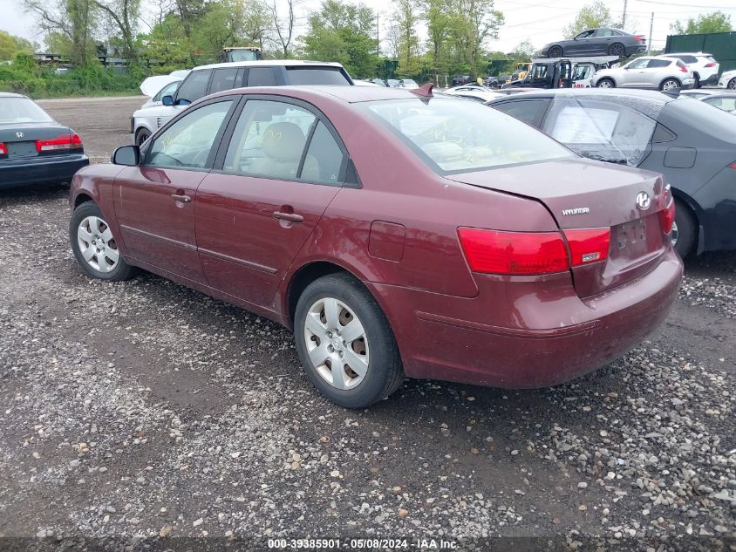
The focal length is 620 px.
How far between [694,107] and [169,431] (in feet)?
16.2

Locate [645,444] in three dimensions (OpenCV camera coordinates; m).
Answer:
(1.31, 0.79, 2.94)

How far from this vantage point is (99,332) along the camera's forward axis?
172 inches

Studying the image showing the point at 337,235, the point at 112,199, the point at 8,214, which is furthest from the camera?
the point at 8,214

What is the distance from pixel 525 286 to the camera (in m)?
2.53

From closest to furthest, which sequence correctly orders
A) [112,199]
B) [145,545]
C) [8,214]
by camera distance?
[145,545] → [112,199] → [8,214]

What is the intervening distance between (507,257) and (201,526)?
164 cm

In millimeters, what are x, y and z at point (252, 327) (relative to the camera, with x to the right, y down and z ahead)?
(-817, 364, 4410)

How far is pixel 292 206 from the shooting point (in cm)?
330

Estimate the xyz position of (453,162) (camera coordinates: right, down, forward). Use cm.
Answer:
(42, -55, 305)

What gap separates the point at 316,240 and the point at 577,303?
51.2 inches

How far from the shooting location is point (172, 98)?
10.4 meters

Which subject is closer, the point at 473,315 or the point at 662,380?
the point at 473,315

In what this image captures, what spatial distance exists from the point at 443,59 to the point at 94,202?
5917 centimetres

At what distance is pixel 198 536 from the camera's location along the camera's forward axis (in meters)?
2.45

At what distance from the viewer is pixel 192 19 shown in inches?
2294

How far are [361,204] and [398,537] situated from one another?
1.48m

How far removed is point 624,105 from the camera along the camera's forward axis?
5.51 m

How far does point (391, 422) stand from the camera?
3199 mm

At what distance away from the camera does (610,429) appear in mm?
3075

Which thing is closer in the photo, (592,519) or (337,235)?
(592,519)

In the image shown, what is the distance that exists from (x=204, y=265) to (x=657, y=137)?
3.87m

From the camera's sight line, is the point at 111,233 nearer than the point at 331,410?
No
